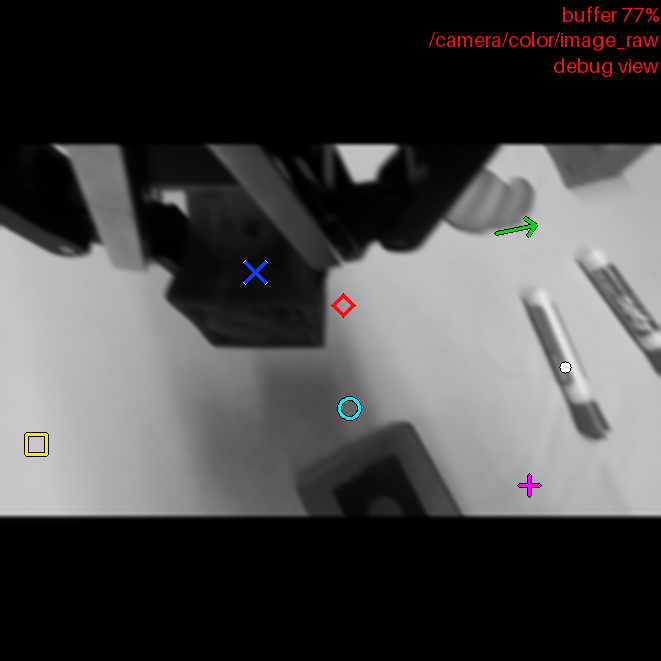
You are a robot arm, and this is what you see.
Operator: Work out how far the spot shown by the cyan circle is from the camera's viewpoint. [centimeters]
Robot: 28.2
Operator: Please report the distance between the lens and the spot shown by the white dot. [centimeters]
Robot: 28.4
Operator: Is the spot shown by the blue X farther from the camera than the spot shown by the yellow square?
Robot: no
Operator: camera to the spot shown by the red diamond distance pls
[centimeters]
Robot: 30.2
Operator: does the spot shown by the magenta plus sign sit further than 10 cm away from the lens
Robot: yes
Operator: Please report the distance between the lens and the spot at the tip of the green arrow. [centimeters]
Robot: 32.7
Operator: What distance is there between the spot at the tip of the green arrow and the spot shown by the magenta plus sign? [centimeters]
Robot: 22.4
